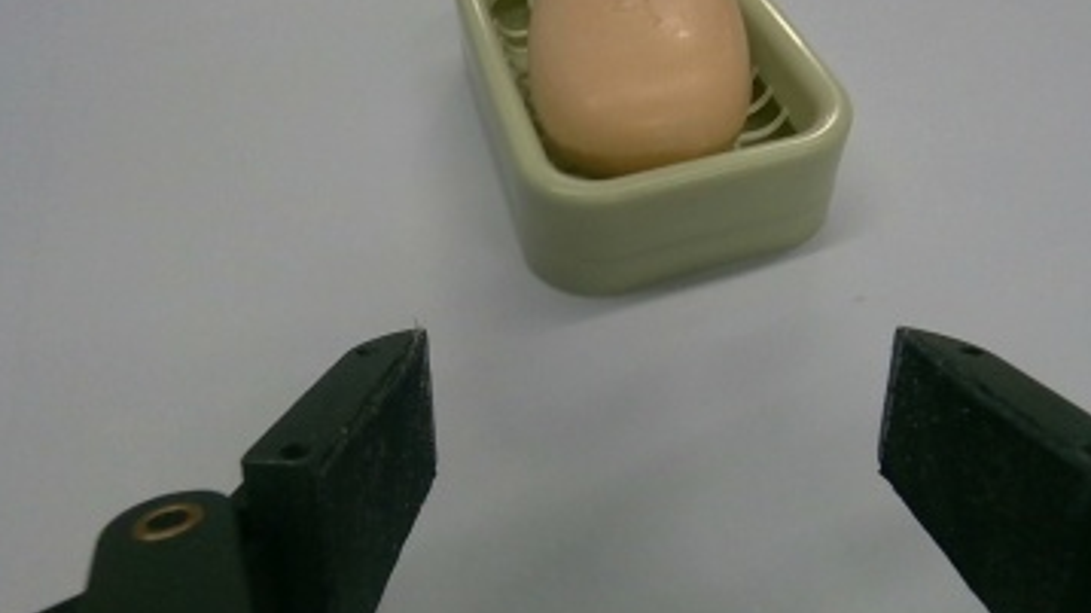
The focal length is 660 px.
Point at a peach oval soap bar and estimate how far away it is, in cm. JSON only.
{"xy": [638, 50], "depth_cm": 15.9}
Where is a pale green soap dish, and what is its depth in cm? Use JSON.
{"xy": [617, 233], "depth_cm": 15.6}
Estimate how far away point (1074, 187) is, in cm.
18.4
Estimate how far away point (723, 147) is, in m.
0.165
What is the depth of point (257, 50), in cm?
23.8
